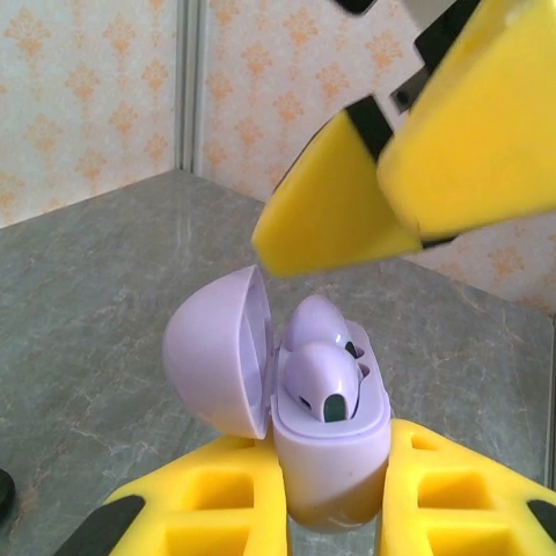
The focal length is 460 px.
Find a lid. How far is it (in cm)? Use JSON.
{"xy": [219, 333], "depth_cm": 7.0}
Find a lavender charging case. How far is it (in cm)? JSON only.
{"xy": [224, 364], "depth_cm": 6.7}
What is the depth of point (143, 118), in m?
0.773
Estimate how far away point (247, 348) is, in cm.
7.4
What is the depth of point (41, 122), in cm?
61.5
